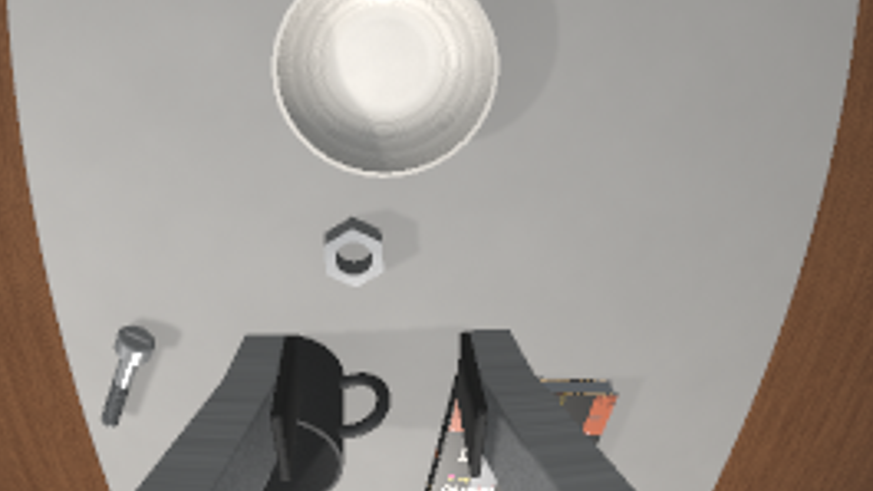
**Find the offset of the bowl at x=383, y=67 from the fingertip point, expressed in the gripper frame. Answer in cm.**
0.7 to the right, then 0.9 up, then 28.1 forward

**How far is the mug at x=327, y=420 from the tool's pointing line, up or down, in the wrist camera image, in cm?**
20.5 down

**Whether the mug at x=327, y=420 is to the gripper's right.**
Nope.

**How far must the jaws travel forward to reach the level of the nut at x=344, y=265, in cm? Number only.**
27.3

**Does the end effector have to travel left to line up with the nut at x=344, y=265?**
Yep.

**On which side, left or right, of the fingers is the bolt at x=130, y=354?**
left

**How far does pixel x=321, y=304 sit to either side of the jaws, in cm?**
3.9 to the left

